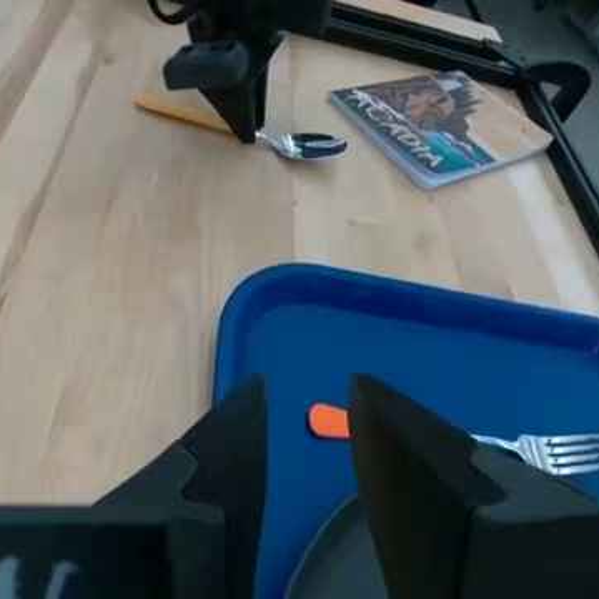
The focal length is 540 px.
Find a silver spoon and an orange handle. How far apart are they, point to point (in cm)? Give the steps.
Silver spoon: at (301, 147), depth ≈ 47.2 cm
Orange handle: at (148, 100), depth ≈ 47.5 cm
Gap in the image plane ≈ 14.2 cm
Depth gap = 47.5 - 47.2 = 0.3 cm
Total distance = sqrt(gap in the image plane^2 + depth gap^2) = sqrt(14.2^2 + 0.3^2) = 14.2 cm
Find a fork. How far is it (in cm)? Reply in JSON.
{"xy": [563, 455], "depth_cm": 35.3}
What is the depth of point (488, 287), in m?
0.439
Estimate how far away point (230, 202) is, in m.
0.426
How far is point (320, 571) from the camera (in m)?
0.253
